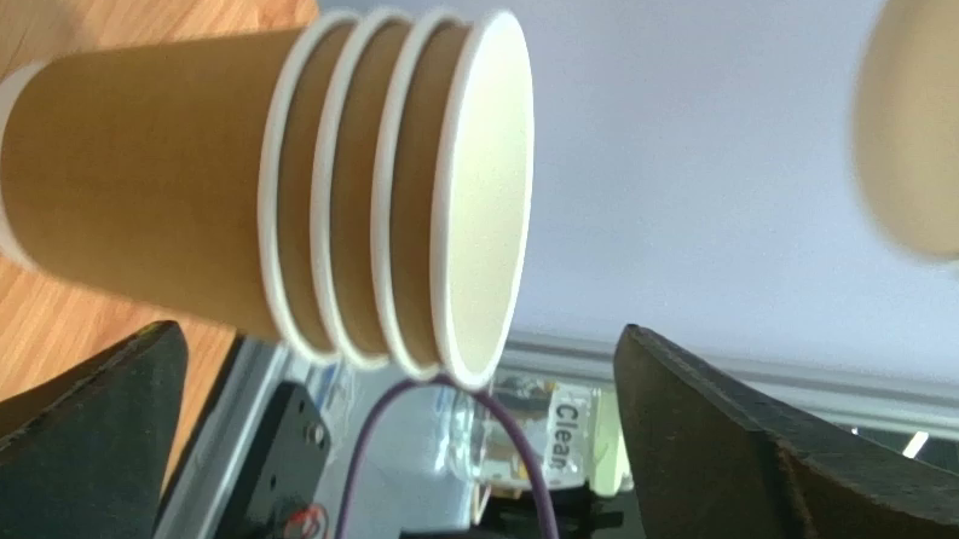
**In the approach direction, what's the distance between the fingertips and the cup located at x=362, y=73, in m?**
About 0.049 meters

